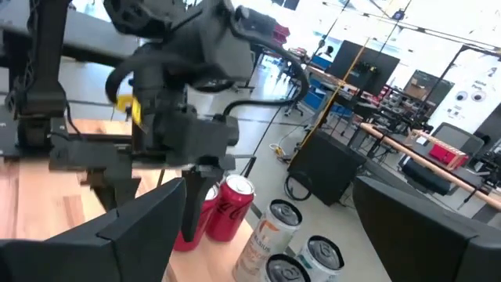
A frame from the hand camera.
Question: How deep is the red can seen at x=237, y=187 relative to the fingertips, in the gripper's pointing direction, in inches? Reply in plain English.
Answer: In the gripper's forward direction, the gap from the tips to the red can seen at x=237, y=187 measures 11.6in.

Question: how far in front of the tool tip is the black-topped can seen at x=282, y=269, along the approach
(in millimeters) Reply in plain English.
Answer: Projected onto the approach axis, the distance from the fingertips to the black-topped can seen at x=282, y=269 comes to 124mm.

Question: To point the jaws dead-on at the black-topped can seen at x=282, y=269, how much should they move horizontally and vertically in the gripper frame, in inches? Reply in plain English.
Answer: Aligning the claw with the black-topped can seen at x=282, y=269 in the gripper's own frame takes 1.1in to the right and 7.2in down.

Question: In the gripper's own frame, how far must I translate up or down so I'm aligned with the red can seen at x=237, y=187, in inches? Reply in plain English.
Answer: The up/down offset of the red can seen at x=237, y=187 from the tool axis, in the end effector's frame, is 6.9in down.

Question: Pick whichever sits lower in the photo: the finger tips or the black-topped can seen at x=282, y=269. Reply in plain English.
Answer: In the photo, the black-topped can seen at x=282, y=269 appears lower than the finger tips.

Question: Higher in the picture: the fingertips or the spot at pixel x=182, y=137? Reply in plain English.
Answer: In the picture, the spot at pixel x=182, y=137 appears higher than the fingertips.

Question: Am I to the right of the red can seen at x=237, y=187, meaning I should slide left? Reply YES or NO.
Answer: YES.

